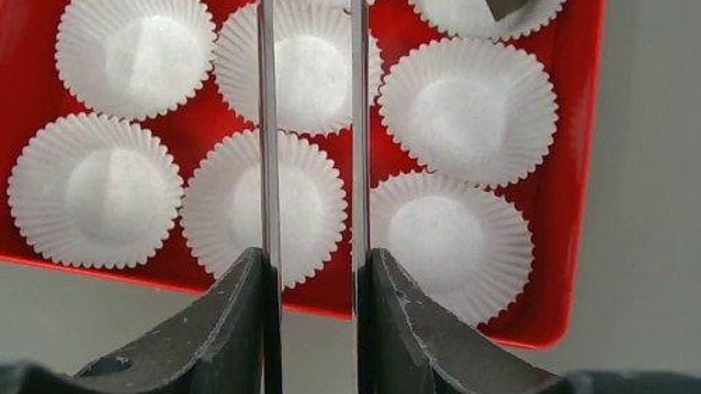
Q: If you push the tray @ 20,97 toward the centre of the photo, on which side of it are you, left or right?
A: left
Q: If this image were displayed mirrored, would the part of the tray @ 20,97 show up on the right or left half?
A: right
